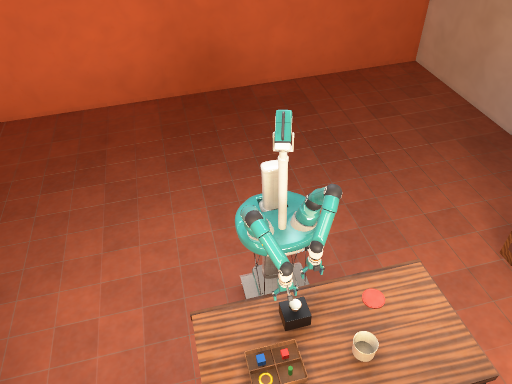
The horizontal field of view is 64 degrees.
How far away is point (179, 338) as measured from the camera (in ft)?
9.897

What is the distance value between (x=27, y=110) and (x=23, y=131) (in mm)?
349

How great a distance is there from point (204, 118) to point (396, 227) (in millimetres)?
2784

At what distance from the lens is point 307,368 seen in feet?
6.435

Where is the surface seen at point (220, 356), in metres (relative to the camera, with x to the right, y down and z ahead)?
(-0.175, 0.811, 2.020)

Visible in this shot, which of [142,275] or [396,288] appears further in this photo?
[142,275]

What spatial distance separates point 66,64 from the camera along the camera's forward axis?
5.117m

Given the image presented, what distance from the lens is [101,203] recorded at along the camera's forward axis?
4142 mm

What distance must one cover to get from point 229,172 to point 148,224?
1052 mm

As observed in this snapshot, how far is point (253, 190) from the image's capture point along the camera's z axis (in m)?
4.210

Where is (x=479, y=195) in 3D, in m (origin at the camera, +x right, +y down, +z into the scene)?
(2.203, 0.034, 4.040)

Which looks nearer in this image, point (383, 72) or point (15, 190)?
point (15, 190)

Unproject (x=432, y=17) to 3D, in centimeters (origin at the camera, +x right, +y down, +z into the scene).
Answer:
(247.7, -244.9, 575.2)

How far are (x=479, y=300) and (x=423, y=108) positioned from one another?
2886 millimetres

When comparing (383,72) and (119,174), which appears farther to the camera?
(383,72)

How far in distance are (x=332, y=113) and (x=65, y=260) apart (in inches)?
138.79

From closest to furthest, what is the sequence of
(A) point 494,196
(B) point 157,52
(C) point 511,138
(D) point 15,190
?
1. (A) point 494,196
2. (D) point 15,190
3. (C) point 511,138
4. (B) point 157,52

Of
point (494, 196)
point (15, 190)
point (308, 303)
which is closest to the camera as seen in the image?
point (308, 303)

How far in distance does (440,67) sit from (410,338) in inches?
190.67

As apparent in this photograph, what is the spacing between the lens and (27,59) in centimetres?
497.0

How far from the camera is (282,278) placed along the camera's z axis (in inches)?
77.64

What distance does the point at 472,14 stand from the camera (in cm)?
501.6

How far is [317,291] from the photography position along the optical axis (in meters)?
2.281
